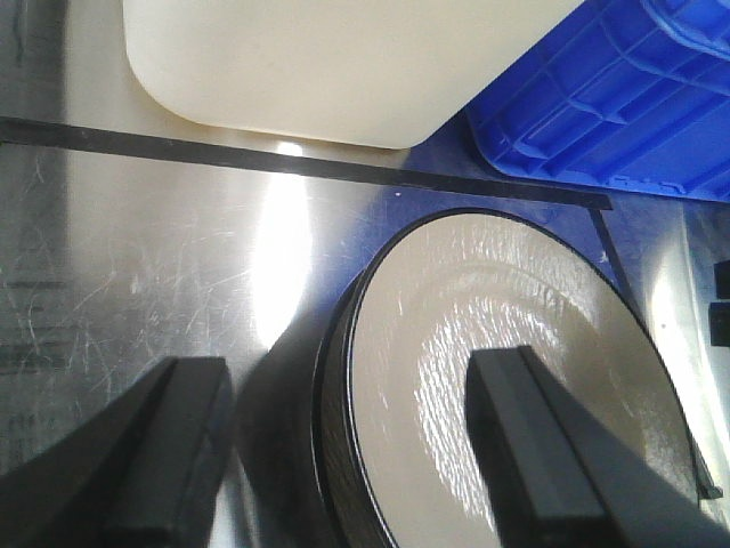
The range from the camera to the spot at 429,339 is 297 mm.
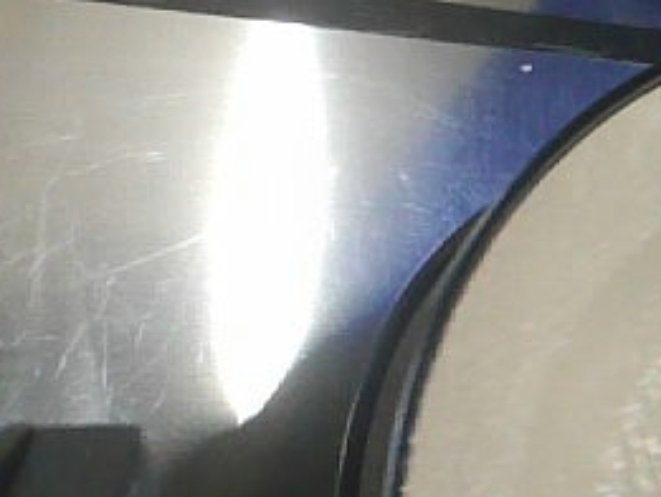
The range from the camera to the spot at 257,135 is 360 mm.
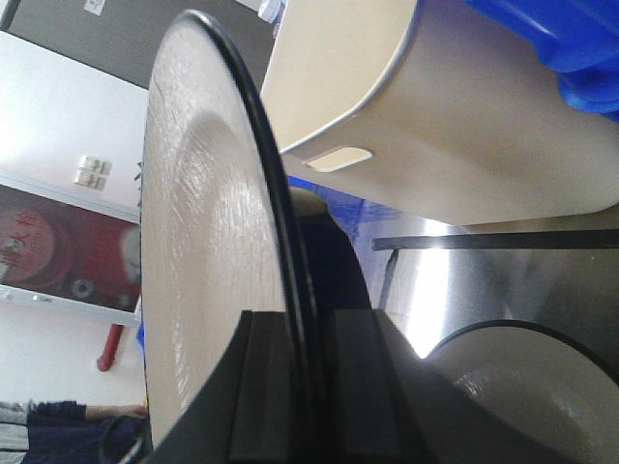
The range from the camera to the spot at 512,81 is 267 mm.
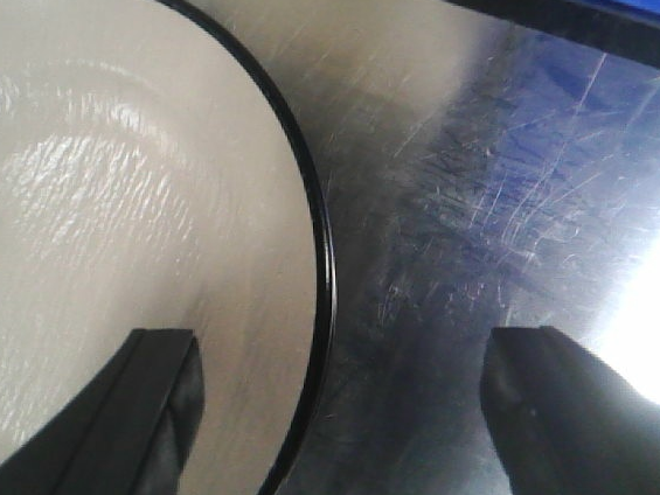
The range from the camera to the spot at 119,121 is 221 mm.
